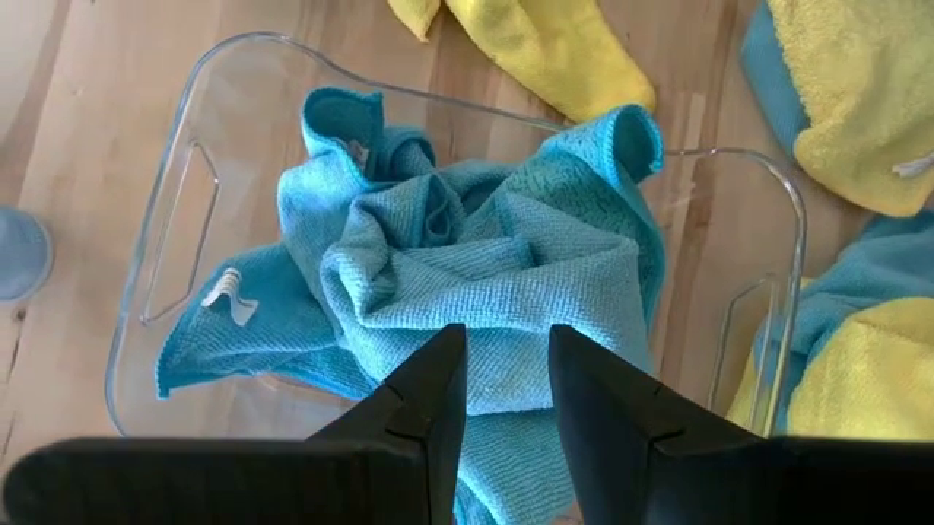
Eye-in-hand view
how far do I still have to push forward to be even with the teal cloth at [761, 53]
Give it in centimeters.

22.4 cm

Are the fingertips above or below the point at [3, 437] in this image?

Above

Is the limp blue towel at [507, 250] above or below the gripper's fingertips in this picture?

Above

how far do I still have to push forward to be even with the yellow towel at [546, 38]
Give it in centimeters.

21.7 cm

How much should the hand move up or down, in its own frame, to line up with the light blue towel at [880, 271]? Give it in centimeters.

3.9 cm down

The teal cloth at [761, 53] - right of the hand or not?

Yep

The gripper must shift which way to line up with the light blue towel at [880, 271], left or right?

Right

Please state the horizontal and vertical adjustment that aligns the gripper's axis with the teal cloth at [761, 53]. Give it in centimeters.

17.0 cm right, then 8.1 cm up

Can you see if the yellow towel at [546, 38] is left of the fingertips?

Nope

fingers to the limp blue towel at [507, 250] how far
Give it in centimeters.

8.6 cm

